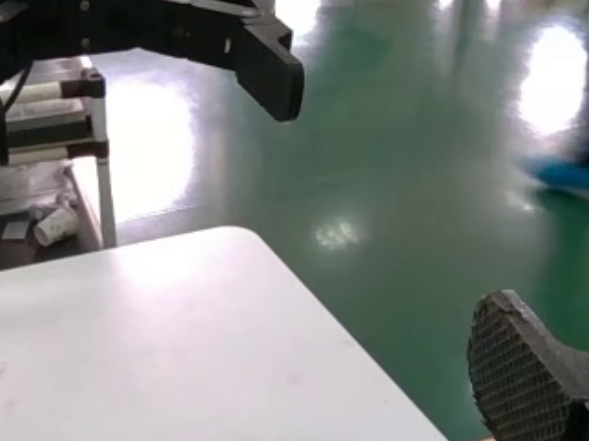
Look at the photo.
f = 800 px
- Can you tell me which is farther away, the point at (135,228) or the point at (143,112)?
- The point at (143,112)
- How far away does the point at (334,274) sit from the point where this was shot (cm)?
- 242cm
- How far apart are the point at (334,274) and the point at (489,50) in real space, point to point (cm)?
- 215cm
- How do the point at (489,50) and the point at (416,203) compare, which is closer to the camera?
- The point at (416,203)
